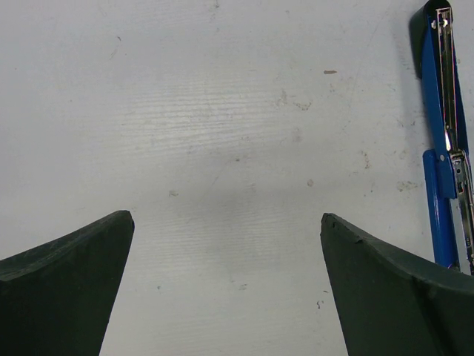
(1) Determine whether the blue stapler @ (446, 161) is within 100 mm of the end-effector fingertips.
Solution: No
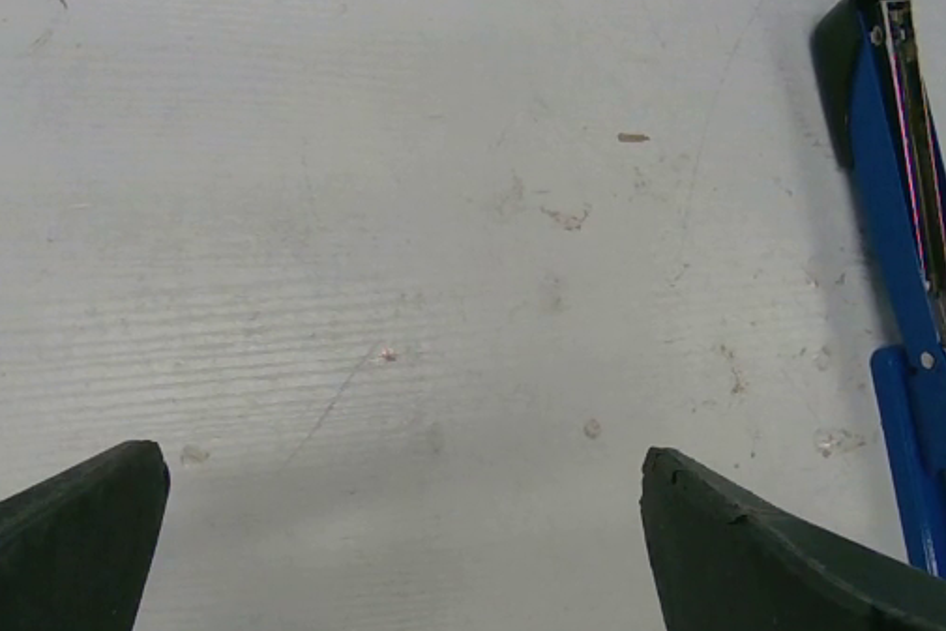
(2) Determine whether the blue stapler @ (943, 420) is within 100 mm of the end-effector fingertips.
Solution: No
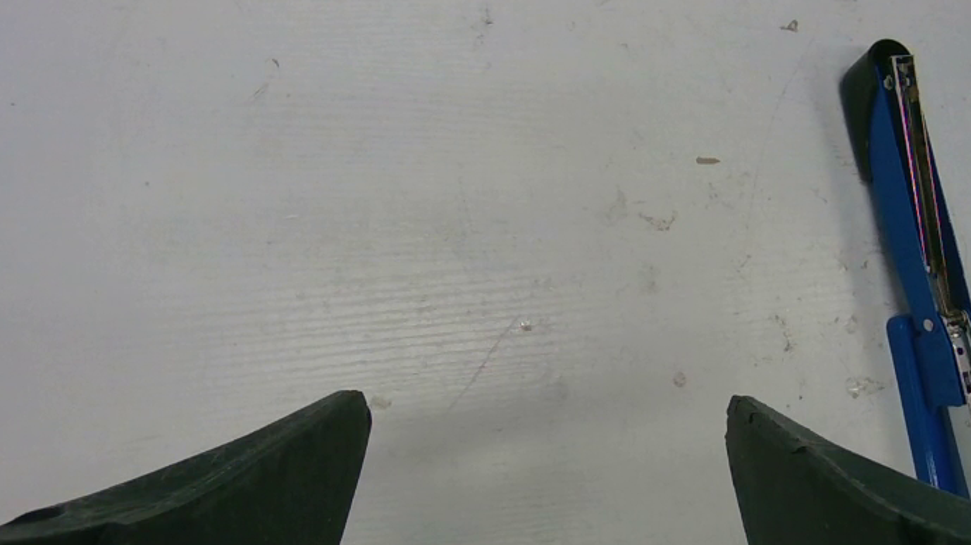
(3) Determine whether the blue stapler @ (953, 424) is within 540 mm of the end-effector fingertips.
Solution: Yes
